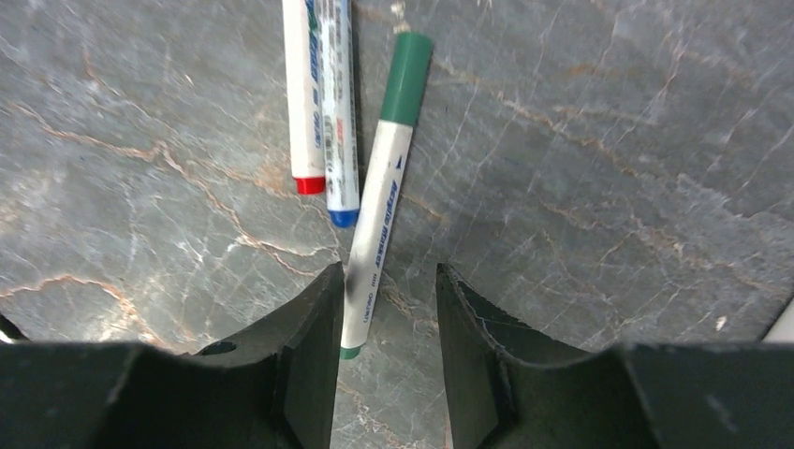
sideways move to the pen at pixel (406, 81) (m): right: 0.006
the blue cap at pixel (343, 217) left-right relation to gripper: left
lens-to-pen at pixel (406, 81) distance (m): 0.138
